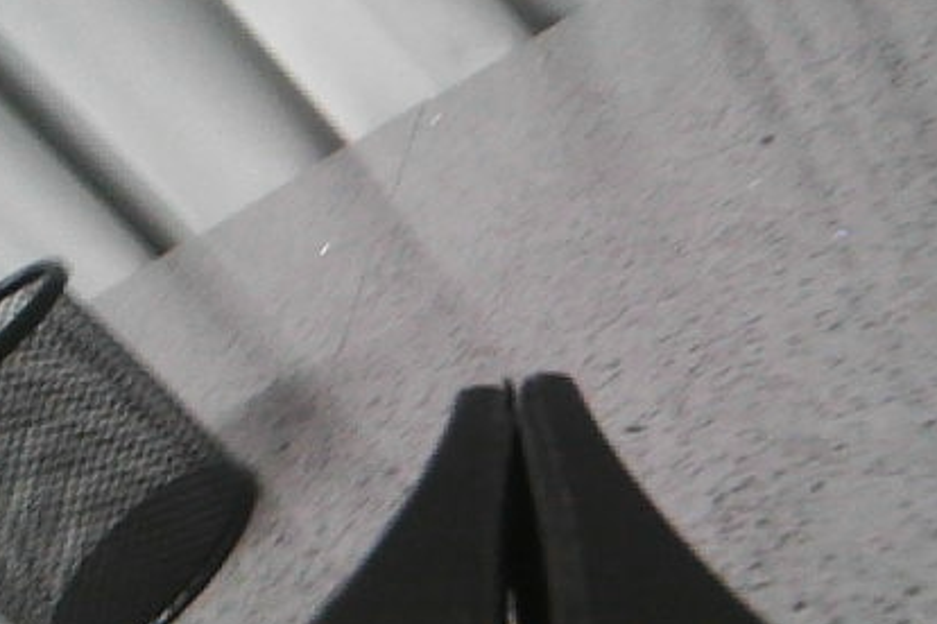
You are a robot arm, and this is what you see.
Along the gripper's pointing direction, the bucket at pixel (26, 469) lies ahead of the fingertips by 16.4 centimeters.
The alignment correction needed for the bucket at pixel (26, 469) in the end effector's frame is 13.5 centimeters to the left and 11.8 centimeters down.
